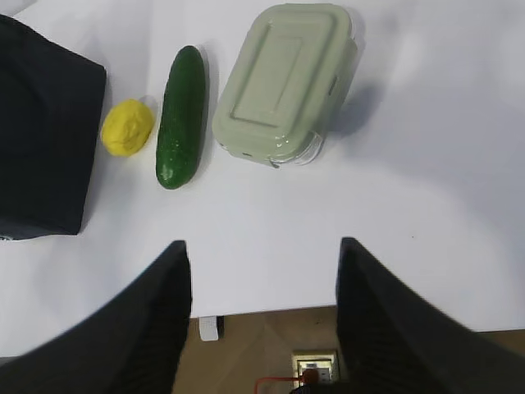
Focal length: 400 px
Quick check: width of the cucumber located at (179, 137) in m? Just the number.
0.040
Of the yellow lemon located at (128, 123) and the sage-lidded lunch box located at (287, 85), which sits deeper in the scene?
yellow lemon
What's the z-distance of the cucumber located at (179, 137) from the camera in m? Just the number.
0.395
